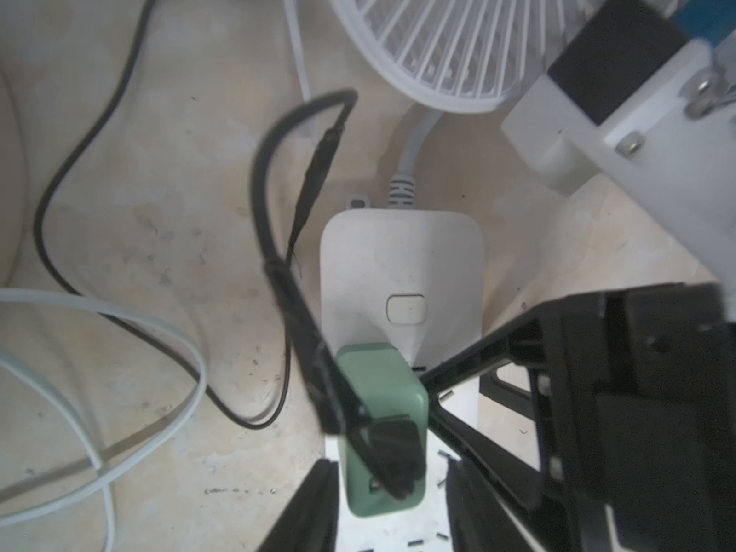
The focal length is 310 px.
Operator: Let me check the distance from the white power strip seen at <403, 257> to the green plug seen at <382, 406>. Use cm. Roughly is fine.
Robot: 6
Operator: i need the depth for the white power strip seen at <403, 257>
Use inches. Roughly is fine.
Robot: 5
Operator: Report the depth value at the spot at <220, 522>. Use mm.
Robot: 152
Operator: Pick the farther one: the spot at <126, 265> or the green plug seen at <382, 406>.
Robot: spot at <126, 265>
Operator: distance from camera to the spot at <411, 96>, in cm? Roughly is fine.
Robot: 9
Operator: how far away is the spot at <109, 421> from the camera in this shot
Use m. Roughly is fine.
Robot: 0.14
